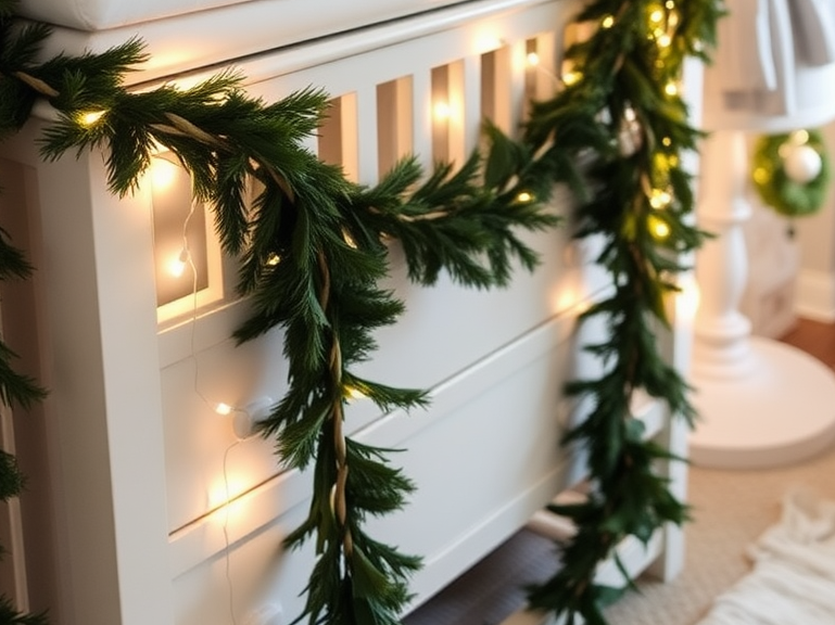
Can you estimate how far the drawer panel located at [441, 522] is from the lamp pedestal stand located at [739, 361]? Round it.
1.2 meters
I'd like the distance from the camera to the lamp pedestal stand located at [739, 361]. Round it.
3.8 meters
Can you estimate how wide the lamp pedestal stand located at [739, 361] actually is? Round it.
0.2 meters
Longest side of the lamp pedestal stand located at [739, 361] — how long? Round it.
0.6 meters
